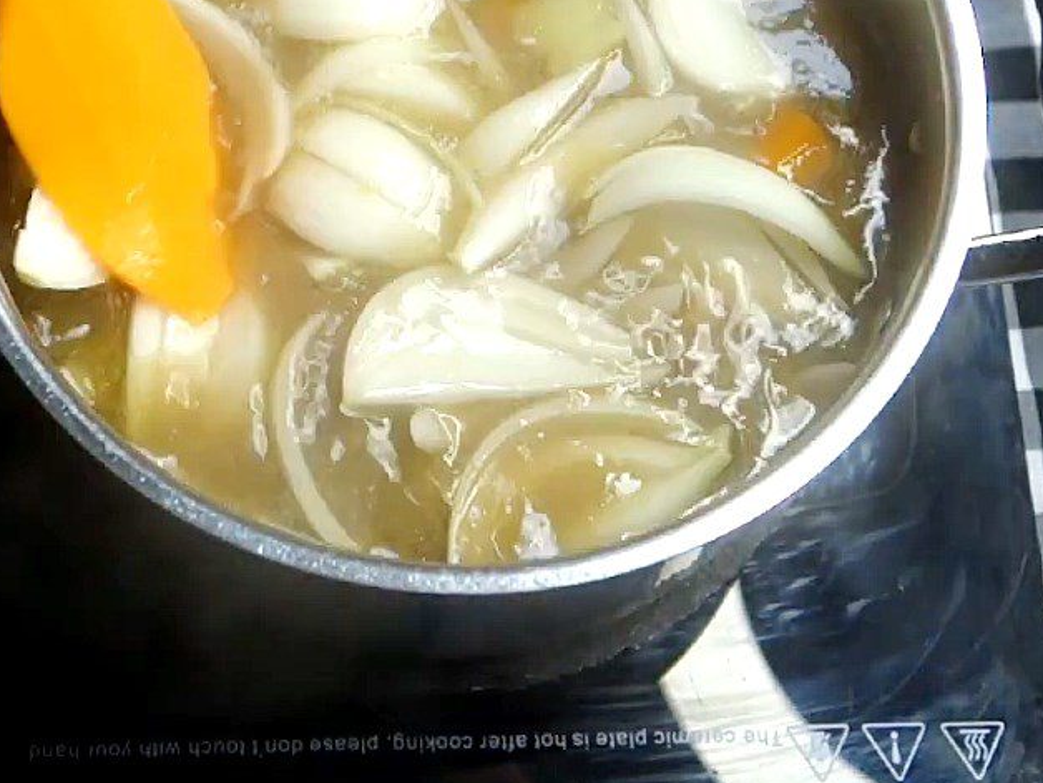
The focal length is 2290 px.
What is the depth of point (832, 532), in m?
0.551
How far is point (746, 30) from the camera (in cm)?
54.0
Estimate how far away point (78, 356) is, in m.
0.520
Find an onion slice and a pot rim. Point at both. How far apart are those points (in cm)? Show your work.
Onion slice: at (479, 343), depth: about 50.8 cm
Pot rim: at (558, 569), depth: about 45.7 cm
Gap in the image plane: about 4.4 cm
Depth gap = 50.8 - 45.7 = 5.1 cm
Straight-line distance = sqrt(gap in the image plane^2 + depth gap^2) = sqrt(4.4^2 + 5.1^2) = 6.7 cm
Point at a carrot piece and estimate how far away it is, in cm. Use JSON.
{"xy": [796, 147], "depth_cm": 53.4}
